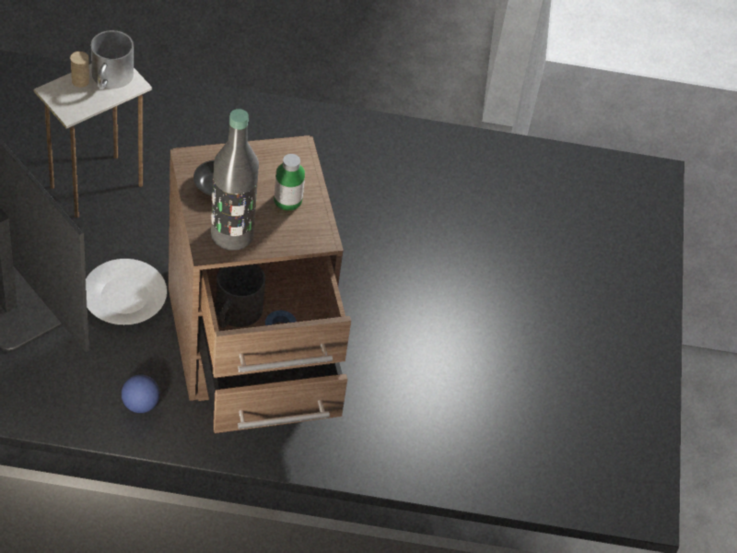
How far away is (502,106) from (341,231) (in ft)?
4.607

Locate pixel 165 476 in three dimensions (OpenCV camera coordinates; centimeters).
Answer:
(-48.6, 48.0, 408.4)

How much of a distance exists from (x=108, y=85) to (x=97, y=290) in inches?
16.17

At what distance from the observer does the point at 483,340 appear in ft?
11.322

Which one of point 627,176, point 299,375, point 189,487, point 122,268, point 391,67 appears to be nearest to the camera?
point 299,375

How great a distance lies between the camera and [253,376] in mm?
3160

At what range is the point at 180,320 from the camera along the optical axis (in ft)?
10.819

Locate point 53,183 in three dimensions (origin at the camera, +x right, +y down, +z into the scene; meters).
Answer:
(-0.660, -0.194, 3.580)

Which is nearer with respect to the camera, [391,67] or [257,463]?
[257,463]

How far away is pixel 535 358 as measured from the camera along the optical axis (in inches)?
135.30

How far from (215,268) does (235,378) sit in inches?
8.12

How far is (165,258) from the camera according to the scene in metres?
3.501

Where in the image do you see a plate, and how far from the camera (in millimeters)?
(125, 291), 3433 millimeters

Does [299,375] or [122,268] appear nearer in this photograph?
[299,375]

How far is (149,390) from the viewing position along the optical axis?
10.549 feet

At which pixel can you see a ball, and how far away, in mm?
(140, 394), 3208 mm

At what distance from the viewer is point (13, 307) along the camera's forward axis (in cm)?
336.7

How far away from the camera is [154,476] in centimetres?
408.3

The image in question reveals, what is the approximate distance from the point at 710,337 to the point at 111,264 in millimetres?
1738
